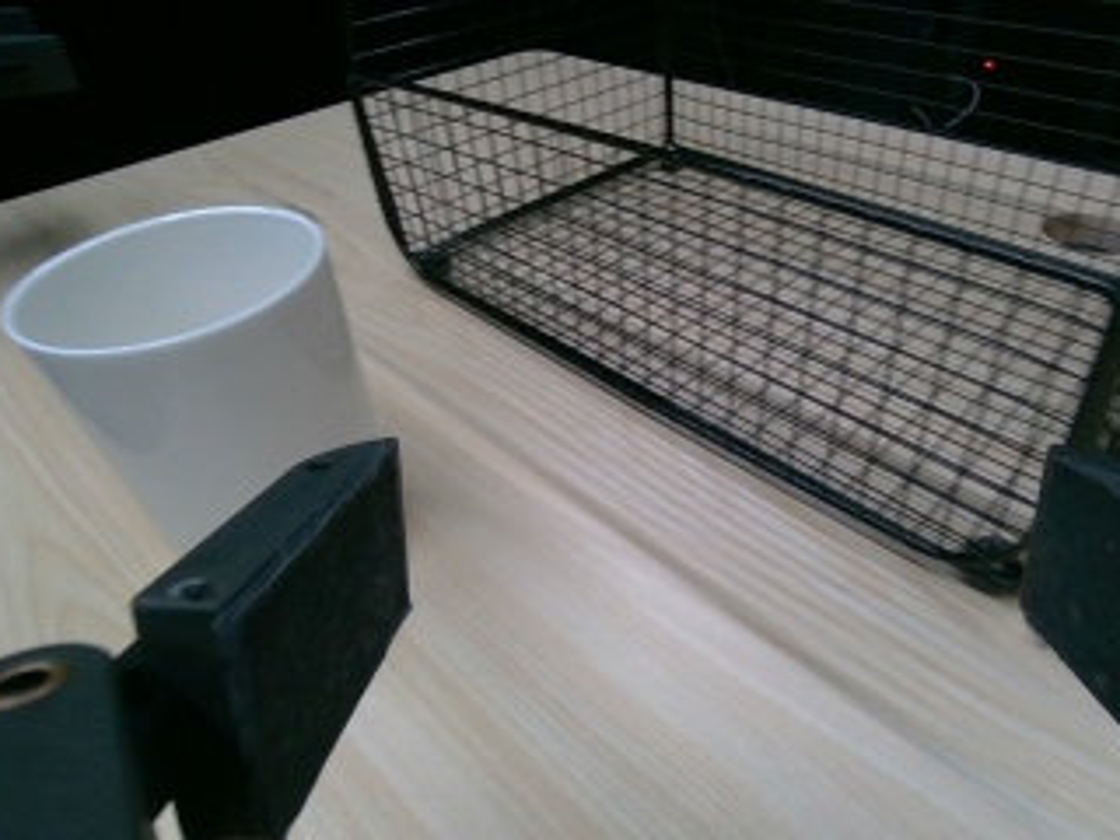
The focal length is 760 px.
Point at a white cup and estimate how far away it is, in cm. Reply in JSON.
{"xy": [173, 348], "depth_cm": 16.1}
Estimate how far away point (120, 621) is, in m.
0.231
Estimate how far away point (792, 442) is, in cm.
28.3
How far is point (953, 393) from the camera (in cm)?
30.0
